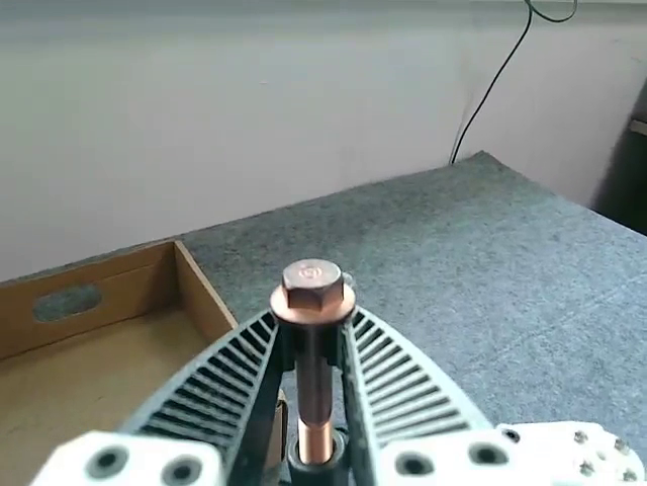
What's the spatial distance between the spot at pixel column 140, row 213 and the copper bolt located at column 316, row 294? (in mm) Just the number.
398
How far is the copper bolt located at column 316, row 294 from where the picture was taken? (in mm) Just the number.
105
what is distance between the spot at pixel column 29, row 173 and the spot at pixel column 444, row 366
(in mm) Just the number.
379
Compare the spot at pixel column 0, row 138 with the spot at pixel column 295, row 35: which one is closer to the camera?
spot at pixel column 0, row 138
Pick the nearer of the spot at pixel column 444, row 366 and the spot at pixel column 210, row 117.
spot at pixel column 444, row 366
